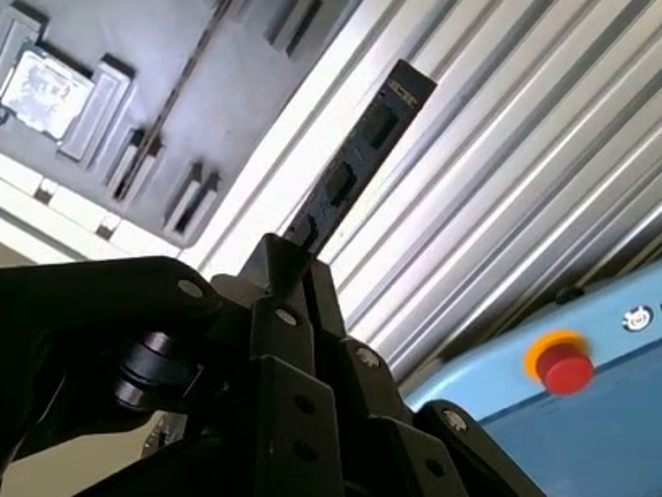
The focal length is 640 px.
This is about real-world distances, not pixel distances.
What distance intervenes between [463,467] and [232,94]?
26.8 cm

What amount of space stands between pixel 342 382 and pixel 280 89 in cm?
25.0

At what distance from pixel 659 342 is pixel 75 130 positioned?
353 mm

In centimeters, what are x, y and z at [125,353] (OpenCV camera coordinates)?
(-3.4, 1.7, 10.2)

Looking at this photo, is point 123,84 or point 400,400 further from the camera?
point 123,84

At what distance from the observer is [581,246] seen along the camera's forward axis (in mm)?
403

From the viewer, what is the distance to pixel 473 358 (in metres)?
0.380

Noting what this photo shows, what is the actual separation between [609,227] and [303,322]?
1.078 ft

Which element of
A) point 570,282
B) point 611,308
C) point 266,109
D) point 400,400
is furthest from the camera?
point 570,282

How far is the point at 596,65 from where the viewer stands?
0.358m

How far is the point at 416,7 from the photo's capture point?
334 millimetres

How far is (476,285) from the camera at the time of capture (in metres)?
0.407

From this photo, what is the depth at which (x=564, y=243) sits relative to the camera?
40.1 cm

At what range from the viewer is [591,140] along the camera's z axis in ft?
1.231

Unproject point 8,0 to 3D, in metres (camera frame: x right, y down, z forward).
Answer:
(-0.154, -0.119, 0.300)

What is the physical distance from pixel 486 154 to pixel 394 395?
27.9 cm

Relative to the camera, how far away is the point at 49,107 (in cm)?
31.2

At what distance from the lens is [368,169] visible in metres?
0.149

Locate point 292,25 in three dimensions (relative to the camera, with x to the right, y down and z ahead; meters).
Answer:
(-0.019, -0.106, 0.315)

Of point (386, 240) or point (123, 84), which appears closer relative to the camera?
point (123, 84)

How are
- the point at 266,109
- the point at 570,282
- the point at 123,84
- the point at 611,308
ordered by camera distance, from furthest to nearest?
the point at 570,282 > the point at 611,308 > the point at 266,109 > the point at 123,84

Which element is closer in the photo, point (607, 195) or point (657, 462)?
point (607, 195)

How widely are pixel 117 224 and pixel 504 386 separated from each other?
248 mm
